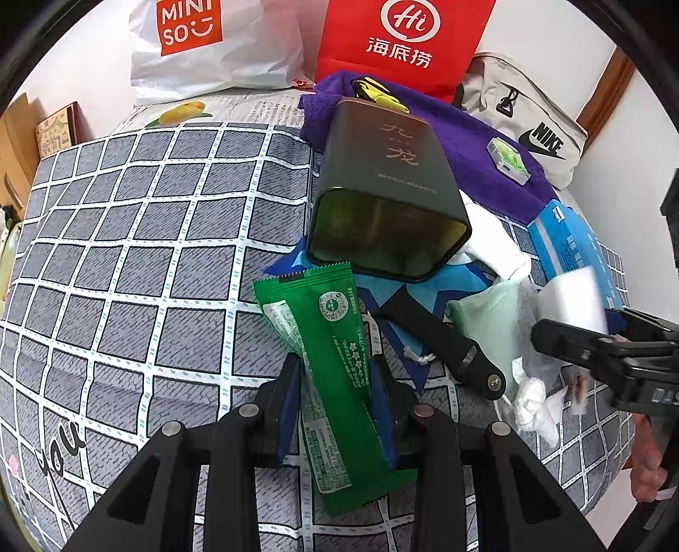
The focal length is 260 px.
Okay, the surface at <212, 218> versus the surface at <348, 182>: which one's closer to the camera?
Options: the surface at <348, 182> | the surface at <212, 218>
the surface at <348, 182>
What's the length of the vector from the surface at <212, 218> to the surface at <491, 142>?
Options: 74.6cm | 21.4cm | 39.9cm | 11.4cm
39.9cm
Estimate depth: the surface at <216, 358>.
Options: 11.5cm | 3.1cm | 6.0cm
11.5cm
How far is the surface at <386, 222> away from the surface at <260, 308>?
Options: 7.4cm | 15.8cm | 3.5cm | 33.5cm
7.4cm
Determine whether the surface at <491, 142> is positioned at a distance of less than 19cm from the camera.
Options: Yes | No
No
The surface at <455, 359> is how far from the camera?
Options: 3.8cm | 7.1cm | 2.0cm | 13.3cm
13.3cm
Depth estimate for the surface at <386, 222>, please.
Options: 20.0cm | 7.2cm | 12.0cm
12.0cm
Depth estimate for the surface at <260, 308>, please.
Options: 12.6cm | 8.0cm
12.6cm
